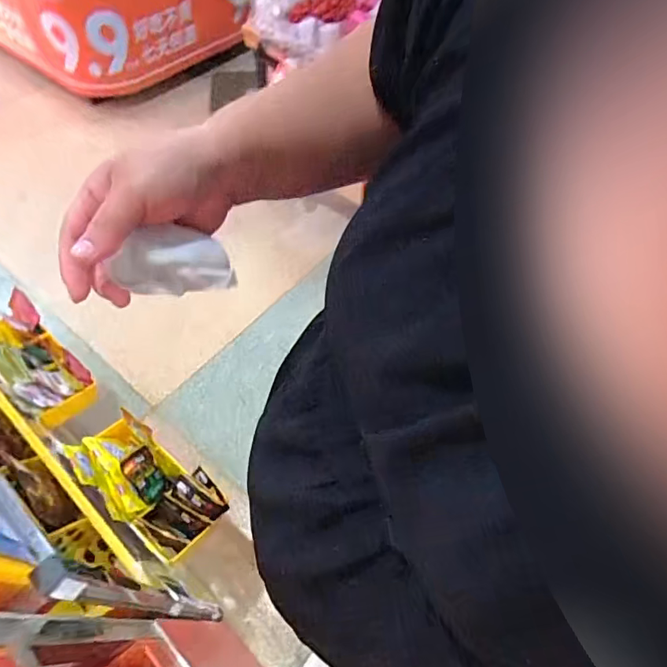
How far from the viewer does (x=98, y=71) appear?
7.682 feet

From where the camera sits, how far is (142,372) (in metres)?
1.648

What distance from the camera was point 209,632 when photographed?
110.2 centimetres

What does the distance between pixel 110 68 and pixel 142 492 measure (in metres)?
2.313

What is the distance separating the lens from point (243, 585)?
49.85 inches

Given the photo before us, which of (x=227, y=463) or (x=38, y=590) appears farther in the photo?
(x=227, y=463)

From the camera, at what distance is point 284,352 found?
1.584 metres

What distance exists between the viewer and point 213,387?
59.51 inches

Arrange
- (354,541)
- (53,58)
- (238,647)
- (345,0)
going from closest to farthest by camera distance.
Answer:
1. (354,541)
2. (238,647)
3. (345,0)
4. (53,58)

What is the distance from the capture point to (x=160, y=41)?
7.756 ft

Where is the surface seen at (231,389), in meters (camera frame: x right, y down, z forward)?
(-0.332, 0.181, 1.508)

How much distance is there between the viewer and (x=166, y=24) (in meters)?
2.335

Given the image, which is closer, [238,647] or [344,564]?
[344,564]

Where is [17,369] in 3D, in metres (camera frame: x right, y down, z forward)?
(-0.674, 0.076, 0.986)

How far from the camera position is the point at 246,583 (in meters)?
1.269

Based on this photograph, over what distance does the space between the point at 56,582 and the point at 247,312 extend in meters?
1.353

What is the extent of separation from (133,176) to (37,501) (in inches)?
24.45

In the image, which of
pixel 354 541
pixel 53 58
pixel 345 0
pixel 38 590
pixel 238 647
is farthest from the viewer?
pixel 53 58

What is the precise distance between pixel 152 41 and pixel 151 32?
51mm

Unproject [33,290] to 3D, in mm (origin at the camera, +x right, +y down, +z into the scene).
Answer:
(-1182, -169, 1824)

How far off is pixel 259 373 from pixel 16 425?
2.442ft

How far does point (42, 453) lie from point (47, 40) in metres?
2.220

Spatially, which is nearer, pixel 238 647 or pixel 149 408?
pixel 238 647
